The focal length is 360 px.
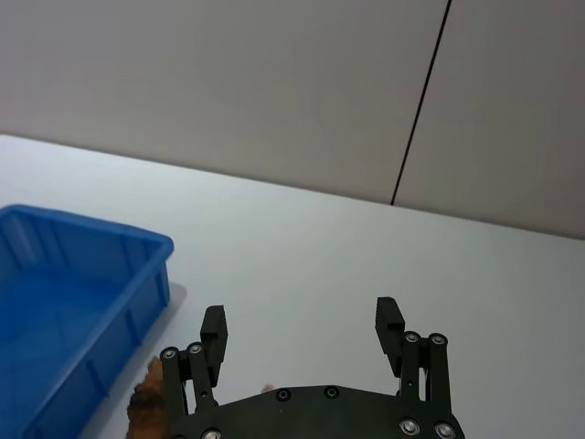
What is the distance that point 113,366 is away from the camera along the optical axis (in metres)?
0.28

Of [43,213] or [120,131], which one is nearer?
[43,213]

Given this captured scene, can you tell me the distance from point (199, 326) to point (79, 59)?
1.454 feet

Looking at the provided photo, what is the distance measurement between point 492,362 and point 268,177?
382 mm

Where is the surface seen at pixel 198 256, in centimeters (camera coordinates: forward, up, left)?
(41.9, -4.3, 10.7)

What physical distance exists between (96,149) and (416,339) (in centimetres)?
62.1

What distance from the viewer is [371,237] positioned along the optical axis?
1.553ft

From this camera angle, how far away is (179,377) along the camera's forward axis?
13.8 centimetres

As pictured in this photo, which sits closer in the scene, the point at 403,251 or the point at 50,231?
the point at 50,231

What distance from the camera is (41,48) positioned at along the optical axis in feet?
1.73

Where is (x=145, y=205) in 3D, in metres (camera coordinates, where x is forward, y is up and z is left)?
(0.489, 0.020, 0.198)

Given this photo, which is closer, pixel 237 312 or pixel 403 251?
pixel 237 312

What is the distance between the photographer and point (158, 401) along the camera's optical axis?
21.7 cm

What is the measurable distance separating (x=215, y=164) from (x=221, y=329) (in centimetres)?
44.7

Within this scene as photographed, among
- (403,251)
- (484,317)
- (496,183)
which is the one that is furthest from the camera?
(496,183)

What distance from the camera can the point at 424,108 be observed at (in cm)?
46.1

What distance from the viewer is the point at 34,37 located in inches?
20.44

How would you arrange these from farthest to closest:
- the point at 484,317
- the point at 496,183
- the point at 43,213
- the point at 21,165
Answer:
the point at 21,165 > the point at 496,183 > the point at 484,317 > the point at 43,213

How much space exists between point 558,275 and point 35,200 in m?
0.68

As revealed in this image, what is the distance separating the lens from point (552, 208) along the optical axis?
1.612 feet

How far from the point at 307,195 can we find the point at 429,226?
0.591ft

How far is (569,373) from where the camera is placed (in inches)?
12.89

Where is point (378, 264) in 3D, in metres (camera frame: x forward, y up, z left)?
(0.431, -0.054, -0.105)
